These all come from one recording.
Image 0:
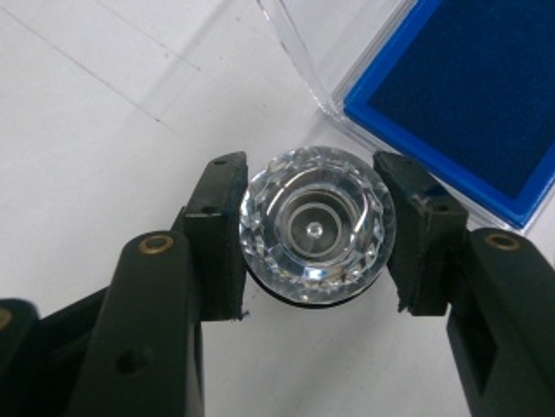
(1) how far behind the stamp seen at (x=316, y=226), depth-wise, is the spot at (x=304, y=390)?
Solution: approx. 0.056 m
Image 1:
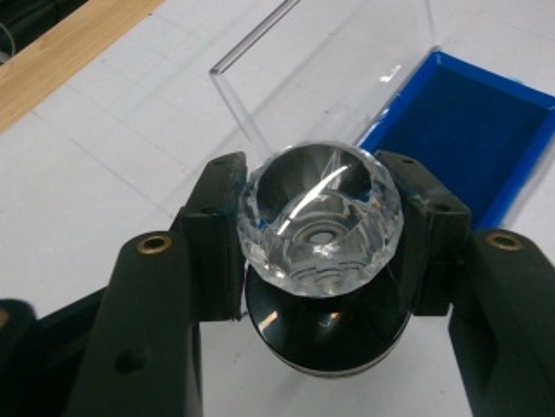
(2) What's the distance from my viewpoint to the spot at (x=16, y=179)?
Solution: approx. 0.251 m
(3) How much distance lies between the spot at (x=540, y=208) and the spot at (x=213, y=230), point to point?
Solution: approx. 0.188 m
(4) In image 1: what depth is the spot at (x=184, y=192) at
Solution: approx. 0.228 m
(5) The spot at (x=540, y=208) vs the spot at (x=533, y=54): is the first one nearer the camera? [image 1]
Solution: yes
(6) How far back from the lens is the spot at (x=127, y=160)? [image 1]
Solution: approx. 0.245 m
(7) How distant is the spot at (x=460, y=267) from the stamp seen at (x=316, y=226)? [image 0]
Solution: approx. 0.034 m
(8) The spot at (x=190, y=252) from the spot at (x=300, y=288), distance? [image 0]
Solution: approx. 0.028 m
